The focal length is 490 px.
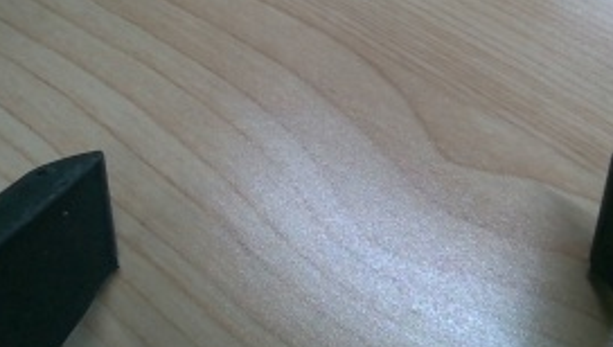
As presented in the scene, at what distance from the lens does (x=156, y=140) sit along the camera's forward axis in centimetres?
11.2

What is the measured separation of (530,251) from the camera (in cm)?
10.3

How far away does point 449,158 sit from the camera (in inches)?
4.34

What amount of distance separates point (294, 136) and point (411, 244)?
0.115 ft

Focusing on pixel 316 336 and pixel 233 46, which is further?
pixel 233 46

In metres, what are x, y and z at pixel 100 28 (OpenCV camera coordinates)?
(-0.053, -0.037, 0.123)

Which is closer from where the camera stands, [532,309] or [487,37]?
[532,309]

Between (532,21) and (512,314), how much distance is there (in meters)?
0.073

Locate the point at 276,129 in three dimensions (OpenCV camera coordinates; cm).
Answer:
(-0.7, -1.0, 11.3)

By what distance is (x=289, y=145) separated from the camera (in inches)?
4.39

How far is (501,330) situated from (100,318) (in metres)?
0.079

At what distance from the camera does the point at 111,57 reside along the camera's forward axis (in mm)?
120

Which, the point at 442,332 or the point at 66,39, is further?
the point at 66,39

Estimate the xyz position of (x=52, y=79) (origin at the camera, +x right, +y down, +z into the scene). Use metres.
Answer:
(-0.062, -0.023, 0.118)

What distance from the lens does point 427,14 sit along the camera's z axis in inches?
4.87

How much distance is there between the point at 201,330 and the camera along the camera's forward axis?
0.098 m

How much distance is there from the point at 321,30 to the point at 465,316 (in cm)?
7.4

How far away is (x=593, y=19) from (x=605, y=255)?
67 mm

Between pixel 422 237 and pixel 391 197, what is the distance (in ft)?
0.035

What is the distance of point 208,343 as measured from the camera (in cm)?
9.8

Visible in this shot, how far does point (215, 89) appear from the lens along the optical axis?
0.382ft
